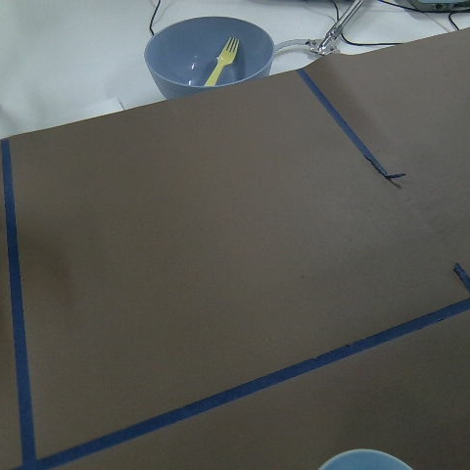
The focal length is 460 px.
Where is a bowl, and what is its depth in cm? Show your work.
Location: (180, 54)
Edges: (148, 66), (270, 37)
Size in pixels = √((270 - 148)² + (66 - 37)²) = 125 px
Real size ≈ 19.3 cm
Distance from the camera = focal length × real size / size in pixels = 460 × 19.3 / 125 = 71.0 cm
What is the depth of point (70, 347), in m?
0.396
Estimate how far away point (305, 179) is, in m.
0.511
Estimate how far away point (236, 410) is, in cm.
36.2
